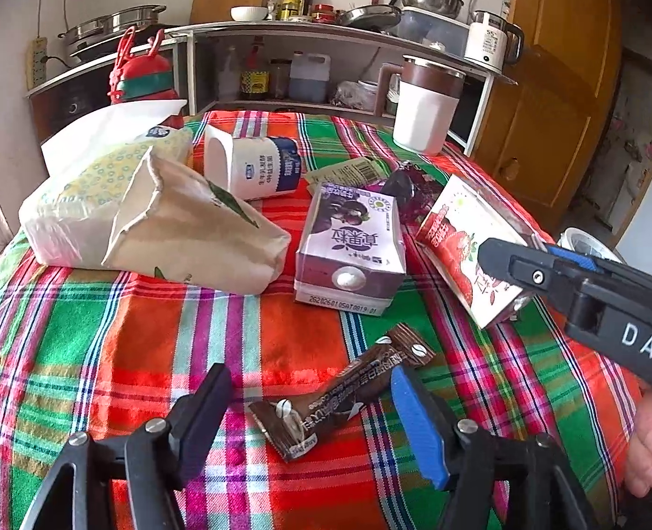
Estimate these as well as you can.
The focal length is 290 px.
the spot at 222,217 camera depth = 132 mm
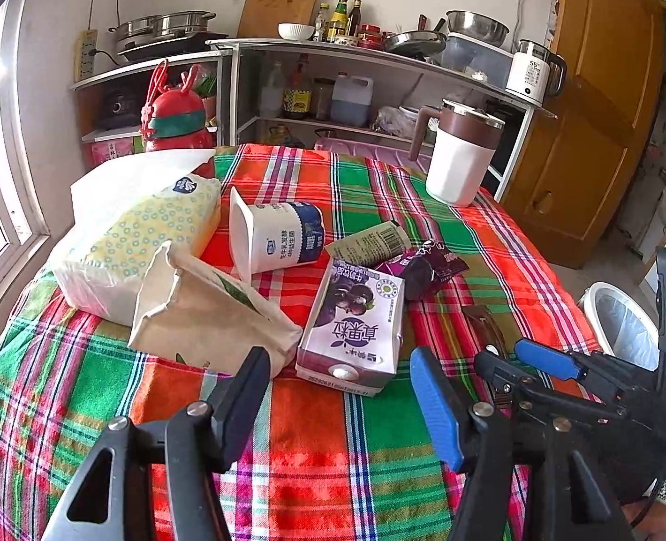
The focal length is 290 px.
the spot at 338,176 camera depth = 367 mm
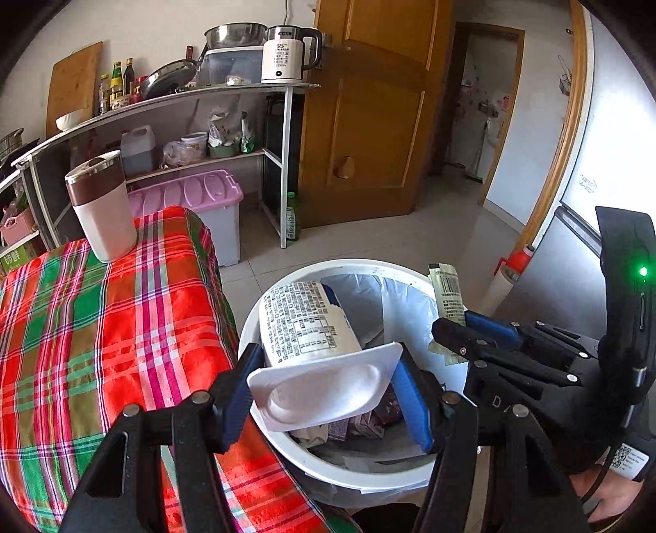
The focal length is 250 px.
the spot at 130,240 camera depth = 264 mm
